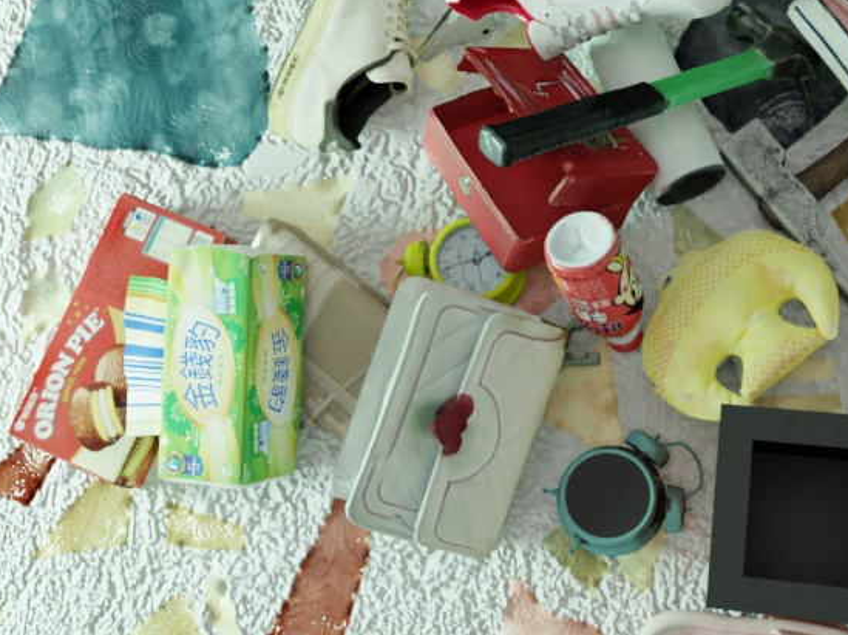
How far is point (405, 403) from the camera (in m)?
1.077
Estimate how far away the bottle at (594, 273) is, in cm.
113.0
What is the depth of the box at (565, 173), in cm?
117.0
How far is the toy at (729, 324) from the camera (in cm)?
113.0
